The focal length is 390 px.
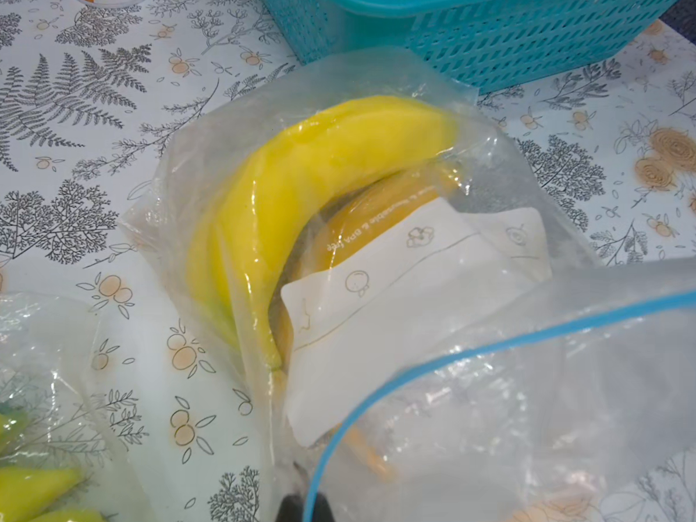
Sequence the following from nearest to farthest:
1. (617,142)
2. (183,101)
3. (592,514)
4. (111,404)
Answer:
(111,404) < (592,514) < (183,101) < (617,142)

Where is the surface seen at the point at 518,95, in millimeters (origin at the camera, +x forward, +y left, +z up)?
(356, -138, 126)

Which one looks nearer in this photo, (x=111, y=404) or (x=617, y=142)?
(x=111, y=404)

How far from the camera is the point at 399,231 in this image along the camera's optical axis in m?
0.173

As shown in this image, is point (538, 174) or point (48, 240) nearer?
point (48, 240)

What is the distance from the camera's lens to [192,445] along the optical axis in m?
0.176

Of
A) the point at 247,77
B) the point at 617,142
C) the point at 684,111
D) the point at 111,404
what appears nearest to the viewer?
the point at 111,404

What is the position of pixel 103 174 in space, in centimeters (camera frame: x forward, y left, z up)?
(24.4, 16.2, 5.3)

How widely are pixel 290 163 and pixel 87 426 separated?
152mm

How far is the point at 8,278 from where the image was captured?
0.198 meters

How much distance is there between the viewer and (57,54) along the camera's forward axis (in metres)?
0.290

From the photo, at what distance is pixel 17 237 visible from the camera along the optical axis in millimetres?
211

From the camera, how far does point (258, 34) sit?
0.342 metres

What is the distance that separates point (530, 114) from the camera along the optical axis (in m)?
0.347

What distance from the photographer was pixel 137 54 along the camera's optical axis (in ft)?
0.999

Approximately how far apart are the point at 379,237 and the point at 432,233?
0.022 meters

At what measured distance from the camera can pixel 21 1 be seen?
313 millimetres

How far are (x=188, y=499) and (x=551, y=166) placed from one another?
0.317 meters

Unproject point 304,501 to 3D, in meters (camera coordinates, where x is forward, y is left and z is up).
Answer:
(0.081, 0.010, -0.049)

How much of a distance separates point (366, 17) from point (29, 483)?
0.252 metres

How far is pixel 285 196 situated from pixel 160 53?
22.9 cm

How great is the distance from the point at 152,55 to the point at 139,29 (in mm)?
33

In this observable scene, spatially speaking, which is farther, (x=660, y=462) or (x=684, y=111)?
(x=684, y=111)
